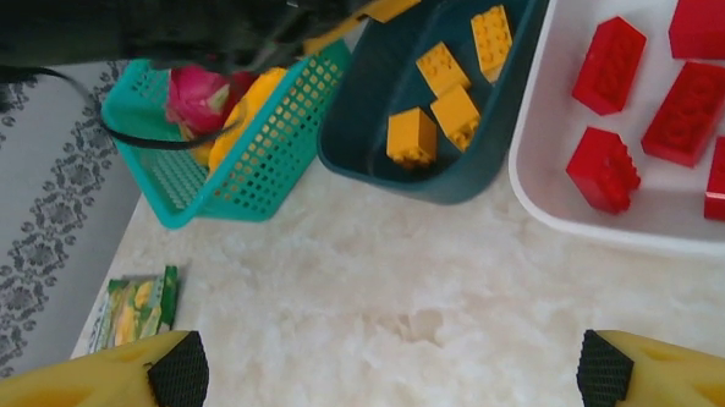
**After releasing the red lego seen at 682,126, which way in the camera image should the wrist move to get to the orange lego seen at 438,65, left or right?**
left

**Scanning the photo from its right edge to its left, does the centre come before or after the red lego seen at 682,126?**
after

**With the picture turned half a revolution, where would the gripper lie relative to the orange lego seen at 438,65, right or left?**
right

